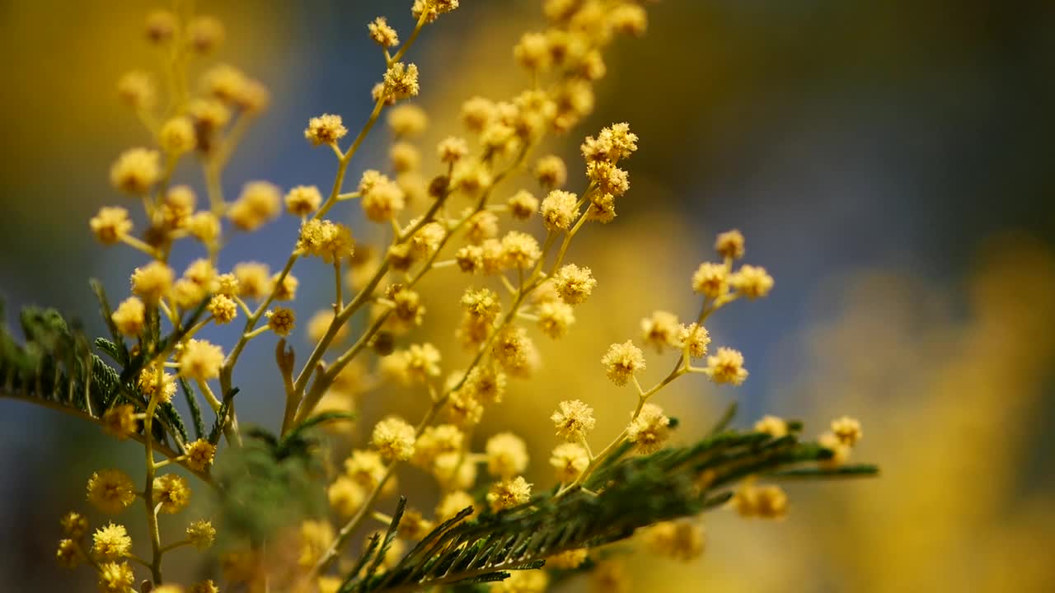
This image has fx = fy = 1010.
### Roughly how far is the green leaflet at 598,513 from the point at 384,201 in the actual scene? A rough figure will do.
56 mm

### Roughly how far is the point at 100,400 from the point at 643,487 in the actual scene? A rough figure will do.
81 mm

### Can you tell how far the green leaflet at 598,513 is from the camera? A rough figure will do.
132 mm

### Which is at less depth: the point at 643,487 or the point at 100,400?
the point at 643,487

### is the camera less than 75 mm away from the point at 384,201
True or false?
false

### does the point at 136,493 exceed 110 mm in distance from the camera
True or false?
true

